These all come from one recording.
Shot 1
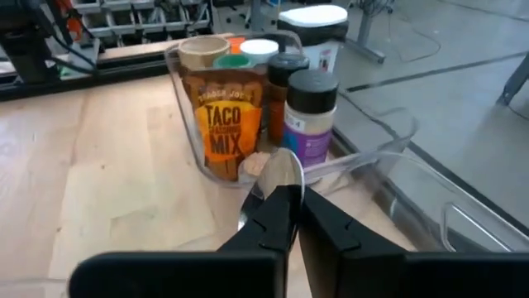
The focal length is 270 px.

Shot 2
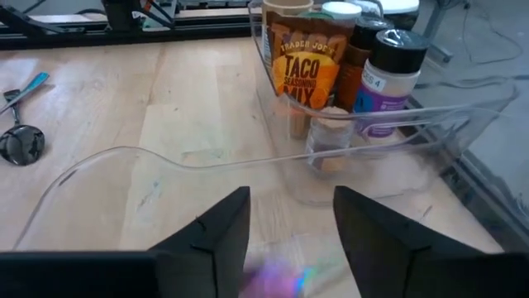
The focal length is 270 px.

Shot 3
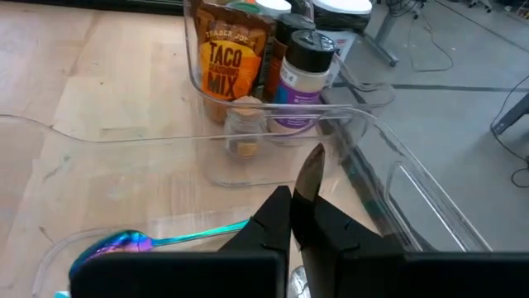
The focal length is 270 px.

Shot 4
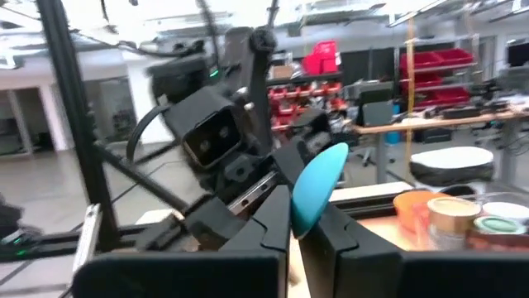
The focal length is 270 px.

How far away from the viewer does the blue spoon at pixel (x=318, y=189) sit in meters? about 0.080m
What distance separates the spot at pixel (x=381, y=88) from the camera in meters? about 2.022m
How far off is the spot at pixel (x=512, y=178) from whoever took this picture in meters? about 2.373m
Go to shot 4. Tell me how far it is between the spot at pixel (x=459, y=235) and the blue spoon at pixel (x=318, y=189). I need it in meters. about 0.343m
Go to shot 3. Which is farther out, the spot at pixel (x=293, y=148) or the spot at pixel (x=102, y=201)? the spot at pixel (x=293, y=148)
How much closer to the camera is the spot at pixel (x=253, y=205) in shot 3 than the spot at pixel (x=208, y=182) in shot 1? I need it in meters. 0.046m
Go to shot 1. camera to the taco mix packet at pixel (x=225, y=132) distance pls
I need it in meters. about 0.252m
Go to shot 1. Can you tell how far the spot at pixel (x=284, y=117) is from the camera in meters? about 0.251m
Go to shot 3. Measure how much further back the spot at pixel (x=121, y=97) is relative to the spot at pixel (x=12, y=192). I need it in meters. about 0.100m
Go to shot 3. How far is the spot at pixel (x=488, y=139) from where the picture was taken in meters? about 1.943m
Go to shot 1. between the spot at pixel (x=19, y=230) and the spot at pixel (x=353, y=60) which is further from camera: the spot at pixel (x=353, y=60)
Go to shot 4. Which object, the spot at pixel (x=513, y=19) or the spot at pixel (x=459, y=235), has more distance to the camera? the spot at pixel (x=513, y=19)
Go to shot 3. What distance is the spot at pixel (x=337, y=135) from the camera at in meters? about 0.320m
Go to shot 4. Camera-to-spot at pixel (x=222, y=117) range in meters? about 0.205m
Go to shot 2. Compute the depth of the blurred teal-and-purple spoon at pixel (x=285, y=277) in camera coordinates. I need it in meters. about 0.191m
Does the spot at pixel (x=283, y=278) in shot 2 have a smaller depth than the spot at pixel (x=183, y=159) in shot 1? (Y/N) Y
